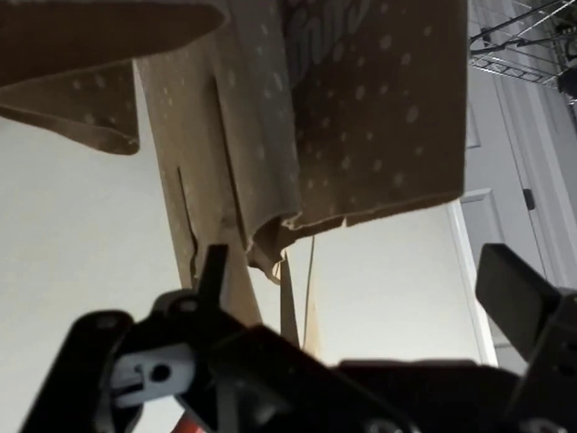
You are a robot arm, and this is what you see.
Estimate how far pixel [305, 104] lies from pixel [103, 156] in the physical scene. (Unit: centimeters) around 47.2 cm
Estimate how far pixel [198, 22] lies from pixel [386, 179] in the physical scene. (Unit: centimeters) around 6.9 cm
Estimate how far pixel [528, 115] lies from pixel [39, 134] in the physical scene. (Unit: centimeters) around 184.8 cm
Let me know whether pixel [386, 179] is farther from the camera than 34 cm. Return a boolean. false
How far from the camera would you say pixel [305, 104] is in centimeters? around 18.2 cm
